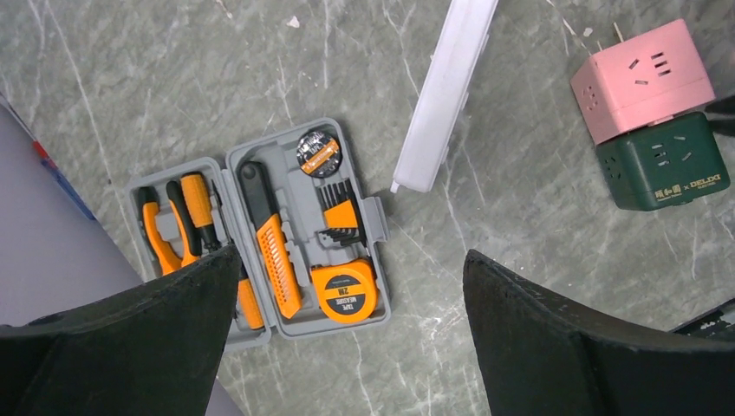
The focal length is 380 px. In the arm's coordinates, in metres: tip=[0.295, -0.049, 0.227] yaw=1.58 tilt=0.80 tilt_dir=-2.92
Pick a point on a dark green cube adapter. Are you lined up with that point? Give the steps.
Dark green cube adapter: pixel (662, 164)
Spot straight below the gripper: (408, 205)
Offset right in the picture ≈ 0.183 m
Offset up in the picture ≈ 0.040 m
Picture right, in the arm's axes = (cos(yaw), sin(yaw)) = (cos(1.58), sin(1.58)) = (-0.009, 1.000)
Picture up, in the arm's axes = (-sin(yaw), cos(yaw)) = (-1.000, -0.009)
Move = offset right × picture right + offset up × picture up = 0.183 × (-0.009, 1.000) + 0.040 × (-1.000, -0.009) = (-0.042, 0.183) m
Target = tip + move = (0.295, -0.049) + (-0.042, 0.183) = (0.253, 0.134) m
Distance to move = √((-0.042)² + 0.183²) = 0.188 m
Lined up (within 0.02 m)? 0.188 ≥ 0.02, so no
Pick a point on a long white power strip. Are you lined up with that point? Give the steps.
Long white power strip: pixel (463, 38)
Spot straight below the gripper: (408, 205)
Offset right in the picture ≈ 0.043 m
Offset up in the picture ≈ 0.124 m
Picture right, in the arm's axes = (cos(yaw), sin(yaw)) = (cos(1.58), sin(1.58)) = (-0.009, 1.000)
Picture up, in the arm's axes = (-sin(yaw), cos(yaw)) = (-1.000, -0.009)
Move = offset right × picture right + offset up × picture up = 0.043 × (-0.009, 1.000) + 0.124 × (-1.000, -0.009) = (-0.124, 0.042) m
Target = tip + move = (0.295, -0.049) + (-0.124, 0.042) = (0.171, -0.007) m
Distance to move = √((-0.124)² + 0.042²) = 0.131 m
Lined up (within 0.02 m)? 0.131 ≥ 0.02, so no
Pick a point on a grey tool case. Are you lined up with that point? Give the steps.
Grey tool case: pixel (315, 250)
Spot straight below the gripper: (408, 205)
Offset right in the picture ≈ -0.089 m
Offset up in the picture ≈ -0.047 m
Picture right, in the arm's axes = (cos(yaw), sin(yaw)) = (cos(1.58), sin(1.58)) = (-0.009, 1.000)
Picture up, in the arm's axes = (-sin(yaw), cos(yaw)) = (-1.000, -0.009)
Move = offset right × picture right + offset up × picture up = -0.089 × (-0.009, 1.000) + (-0.047) × (-1.000, -0.009) = (0.048, -0.089) m
Target = tip + move = (0.295, -0.049) + (0.048, -0.089) = (0.343, -0.138) m
Distance to move = √(0.048² + (-0.089)²) = 0.101 m
Lined up (within 0.02 m)? 0.101 ≥ 0.02, so no
